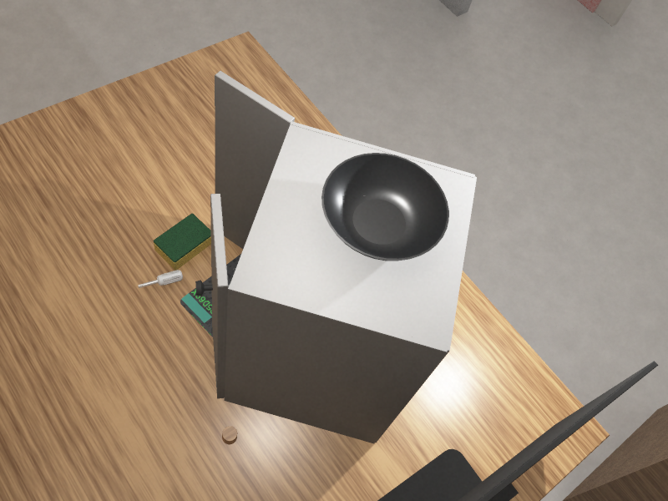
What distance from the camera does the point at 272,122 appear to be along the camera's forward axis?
1050 mm

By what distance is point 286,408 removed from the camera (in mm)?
1212

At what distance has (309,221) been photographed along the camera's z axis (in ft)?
3.069

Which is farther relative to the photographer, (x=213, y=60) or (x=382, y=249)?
(x=213, y=60)

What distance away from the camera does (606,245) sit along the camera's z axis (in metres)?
2.710

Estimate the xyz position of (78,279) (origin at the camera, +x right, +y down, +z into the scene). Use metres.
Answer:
(-0.526, 0.059, 1.343)

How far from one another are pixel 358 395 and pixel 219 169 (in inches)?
19.92

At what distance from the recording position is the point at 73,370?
1247mm

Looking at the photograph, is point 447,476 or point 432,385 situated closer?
point 447,476

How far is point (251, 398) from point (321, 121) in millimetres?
763

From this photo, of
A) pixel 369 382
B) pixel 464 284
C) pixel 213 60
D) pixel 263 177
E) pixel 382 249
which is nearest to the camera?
pixel 382 249

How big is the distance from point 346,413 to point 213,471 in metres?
0.269

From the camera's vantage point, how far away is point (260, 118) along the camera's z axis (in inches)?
41.82

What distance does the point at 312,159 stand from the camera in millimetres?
994

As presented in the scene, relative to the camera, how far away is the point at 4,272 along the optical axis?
1.326 meters

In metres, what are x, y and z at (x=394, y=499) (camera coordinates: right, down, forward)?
(0.112, 0.460, 1.206)

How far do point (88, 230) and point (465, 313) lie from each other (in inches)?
33.04
